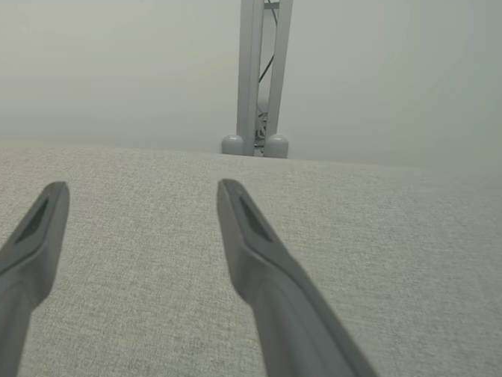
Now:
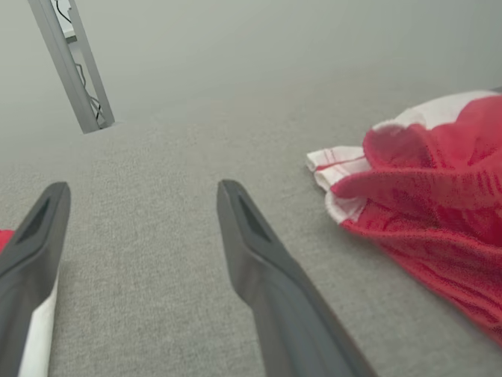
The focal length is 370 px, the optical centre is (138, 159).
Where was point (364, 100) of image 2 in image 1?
out of view
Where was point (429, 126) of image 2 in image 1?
out of view
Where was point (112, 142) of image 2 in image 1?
[328, 200]
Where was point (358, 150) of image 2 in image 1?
out of view
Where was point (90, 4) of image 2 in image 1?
out of view
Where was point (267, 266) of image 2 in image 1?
on the gripper
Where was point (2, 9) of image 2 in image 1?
out of view
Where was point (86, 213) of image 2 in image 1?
hidden
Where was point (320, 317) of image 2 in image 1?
on the gripper
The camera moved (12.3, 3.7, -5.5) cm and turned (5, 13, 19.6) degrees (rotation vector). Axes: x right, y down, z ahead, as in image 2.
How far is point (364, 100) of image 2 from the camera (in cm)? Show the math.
In image 1: out of view, so can't triangulate
Estimated depth ≈ 33.5 cm
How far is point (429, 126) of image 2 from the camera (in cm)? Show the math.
In image 1: out of view, so can't triangulate
Estimated depth ≈ 22.2 cm
